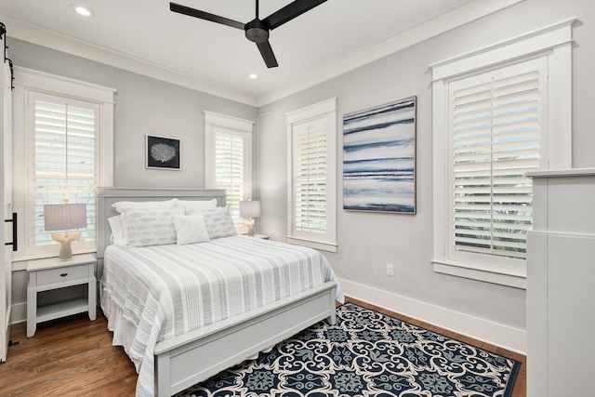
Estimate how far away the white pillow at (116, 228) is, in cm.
313.7
